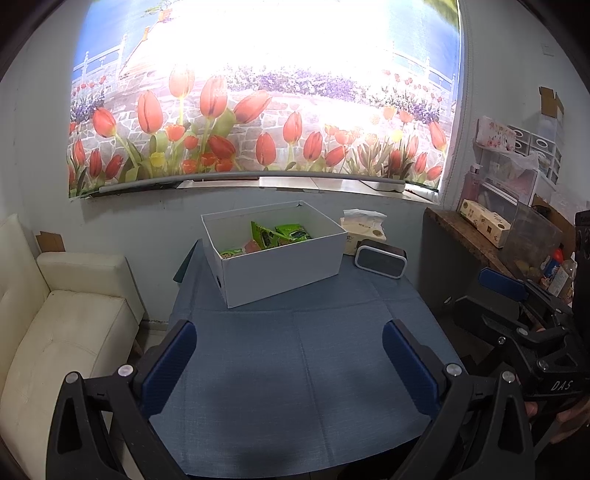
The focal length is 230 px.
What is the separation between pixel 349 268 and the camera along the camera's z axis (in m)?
0.588

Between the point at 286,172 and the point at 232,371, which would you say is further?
the point at 286,172

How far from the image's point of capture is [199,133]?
0.547m

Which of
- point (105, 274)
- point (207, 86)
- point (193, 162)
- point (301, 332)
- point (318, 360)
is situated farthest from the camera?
point (105, 274)

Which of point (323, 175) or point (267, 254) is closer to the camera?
point (267, 254)

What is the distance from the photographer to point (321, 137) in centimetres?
62.7

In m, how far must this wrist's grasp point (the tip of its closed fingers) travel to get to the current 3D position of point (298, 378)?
0.254

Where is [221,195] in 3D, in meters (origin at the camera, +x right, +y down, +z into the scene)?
(-0.227, -0.194, 0.695)

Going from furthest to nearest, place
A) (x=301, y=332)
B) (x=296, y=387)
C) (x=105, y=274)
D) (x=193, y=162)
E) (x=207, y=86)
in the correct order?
(x=105, y=274), (x=193, y=162), (x=207, y=86), (x=301, y=332), (x=296, y=387)

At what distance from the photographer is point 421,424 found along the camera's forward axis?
9.59 inches

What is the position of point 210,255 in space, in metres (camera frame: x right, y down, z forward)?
(-0.170, 0.000, 0.459)

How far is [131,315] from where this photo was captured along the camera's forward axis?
779 millimetres

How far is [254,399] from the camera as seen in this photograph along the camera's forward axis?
0.946 feet

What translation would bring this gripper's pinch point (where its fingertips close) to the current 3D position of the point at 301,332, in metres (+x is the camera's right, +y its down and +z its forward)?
(0.019, 0.109, 0.275)

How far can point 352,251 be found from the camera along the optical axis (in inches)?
24.80

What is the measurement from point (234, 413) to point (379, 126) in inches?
33.23

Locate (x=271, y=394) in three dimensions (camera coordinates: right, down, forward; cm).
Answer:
(-3.0, 21.1, 29.9)

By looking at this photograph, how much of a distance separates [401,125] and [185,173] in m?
0.741

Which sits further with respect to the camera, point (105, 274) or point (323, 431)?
point (105, 274)

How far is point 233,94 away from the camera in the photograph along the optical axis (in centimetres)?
50.2

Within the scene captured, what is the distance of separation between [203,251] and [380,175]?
650 mm

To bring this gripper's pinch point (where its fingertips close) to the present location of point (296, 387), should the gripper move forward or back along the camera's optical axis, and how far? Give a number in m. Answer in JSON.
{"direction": "forward", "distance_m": 0.182}

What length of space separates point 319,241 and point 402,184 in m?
0.544

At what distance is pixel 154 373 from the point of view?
66 mm

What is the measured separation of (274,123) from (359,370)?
2.108 ft

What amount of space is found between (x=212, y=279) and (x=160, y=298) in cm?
58.7

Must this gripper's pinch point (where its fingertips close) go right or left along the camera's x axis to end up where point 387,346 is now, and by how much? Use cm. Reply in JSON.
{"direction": "right", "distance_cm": 5.0}
